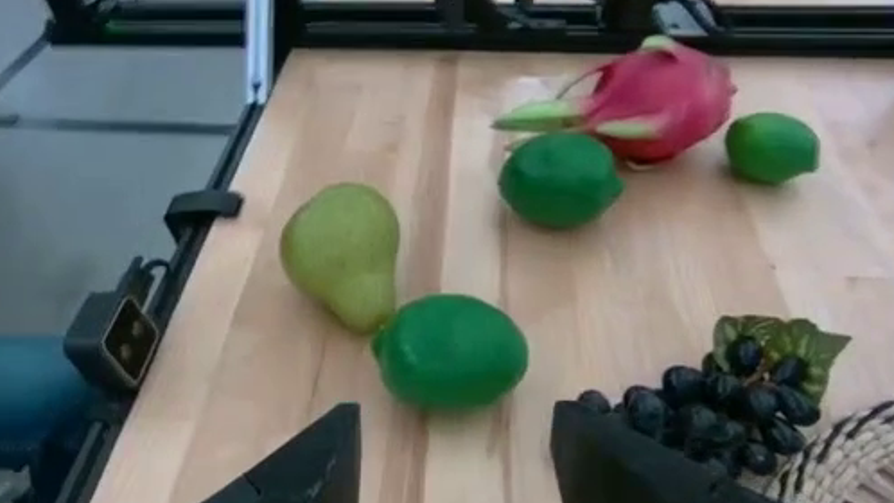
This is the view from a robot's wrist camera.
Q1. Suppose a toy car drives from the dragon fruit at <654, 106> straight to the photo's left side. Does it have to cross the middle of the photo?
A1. yes

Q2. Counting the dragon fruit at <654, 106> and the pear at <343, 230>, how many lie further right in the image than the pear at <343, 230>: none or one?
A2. one

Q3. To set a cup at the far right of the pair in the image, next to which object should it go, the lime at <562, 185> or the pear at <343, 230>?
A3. the lime

